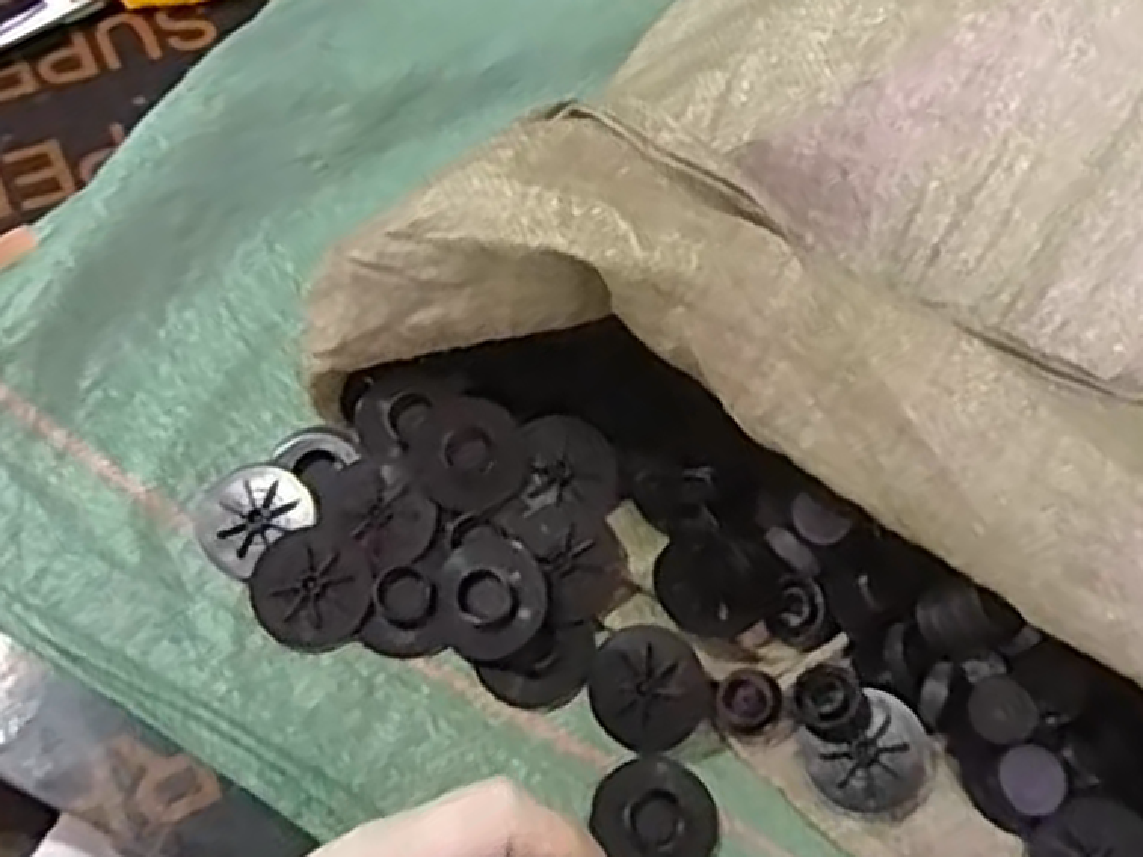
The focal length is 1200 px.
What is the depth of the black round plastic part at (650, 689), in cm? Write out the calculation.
Endpoints: (649, 624), (649, 754)
Actual span: about 5.4 cm
Span in the image = 754 - 624 = 130 px
Distance from the camera = focal length * actual span / span in the image = 1200 * 5.4 / 130 = 49.8 cm
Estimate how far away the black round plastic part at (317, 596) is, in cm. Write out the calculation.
Endpoints: (313, 526), (313, 652)
Actual span: about 5.5 cm
Span in the image = 652 - 526 = 126 px
Distance from the camera = focal length * actual span / span in the image = 1200 * 5.5 / 126 = 52.4 cm
